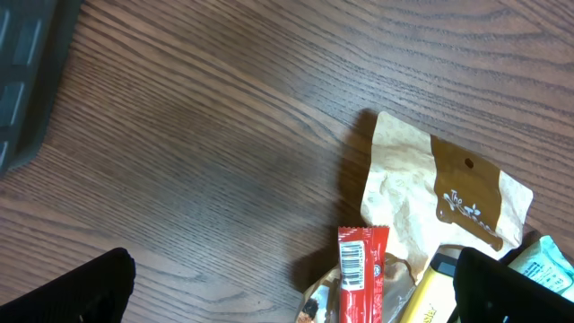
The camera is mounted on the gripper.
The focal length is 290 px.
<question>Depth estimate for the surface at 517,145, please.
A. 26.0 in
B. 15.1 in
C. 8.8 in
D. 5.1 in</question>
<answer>C</answer>
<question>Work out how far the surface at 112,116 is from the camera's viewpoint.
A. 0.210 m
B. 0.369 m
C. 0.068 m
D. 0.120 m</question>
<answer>A</answer>
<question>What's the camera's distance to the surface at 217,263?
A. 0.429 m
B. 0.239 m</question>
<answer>B</answer>
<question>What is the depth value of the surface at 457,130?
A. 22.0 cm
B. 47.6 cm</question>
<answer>A</answer>
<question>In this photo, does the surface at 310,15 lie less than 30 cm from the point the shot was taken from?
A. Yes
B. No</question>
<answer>A</answer>
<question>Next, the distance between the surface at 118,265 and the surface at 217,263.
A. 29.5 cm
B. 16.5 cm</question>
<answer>B</answer>
